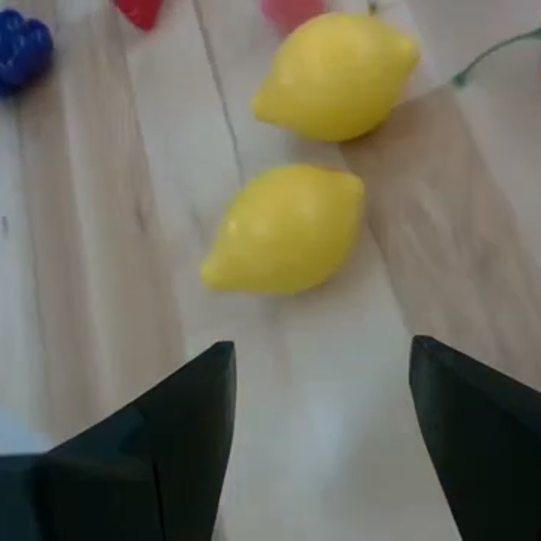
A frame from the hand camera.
Operator: How broad is the yellow fruit near (281, 248)? Tell me briefly.
Robot: Around 1.8 inches across.
Operator: camera to the yellow fruit near (281, 248) distance pls
Tell me briefly.
Robot: 6.1 inches or so.
